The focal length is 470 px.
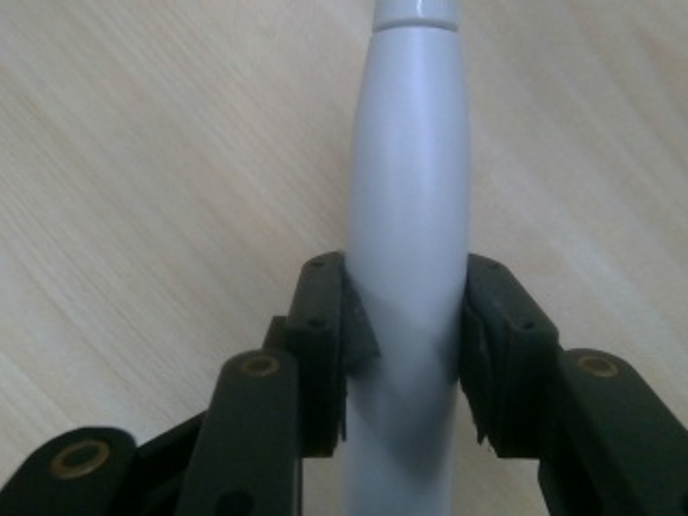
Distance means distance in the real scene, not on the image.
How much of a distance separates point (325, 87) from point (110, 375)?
0.362ft

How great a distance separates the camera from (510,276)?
0.297 ft

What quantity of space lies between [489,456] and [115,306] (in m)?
0.124

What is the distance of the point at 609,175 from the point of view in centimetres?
13.9

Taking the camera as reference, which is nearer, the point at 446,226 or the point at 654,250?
the point at 446,226

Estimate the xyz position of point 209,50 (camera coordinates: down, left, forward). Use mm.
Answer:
(-63, 41, 142)

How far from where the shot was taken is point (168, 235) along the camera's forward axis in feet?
0.472

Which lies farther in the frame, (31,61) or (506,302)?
(31,61)

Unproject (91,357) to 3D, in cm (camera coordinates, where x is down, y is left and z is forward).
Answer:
(3.1, 7.8, 14.6)

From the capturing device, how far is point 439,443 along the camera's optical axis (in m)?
0.092

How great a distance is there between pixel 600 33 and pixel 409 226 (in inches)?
4.15

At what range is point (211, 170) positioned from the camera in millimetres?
143

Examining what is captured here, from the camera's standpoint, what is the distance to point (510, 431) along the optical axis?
0.076 m

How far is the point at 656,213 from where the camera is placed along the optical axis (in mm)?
139

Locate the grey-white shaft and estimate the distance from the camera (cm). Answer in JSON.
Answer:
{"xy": [407, 216], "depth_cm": 8.4}

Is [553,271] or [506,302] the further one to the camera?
[553,271]

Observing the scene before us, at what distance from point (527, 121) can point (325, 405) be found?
0.109 meters

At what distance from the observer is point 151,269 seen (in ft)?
0.474
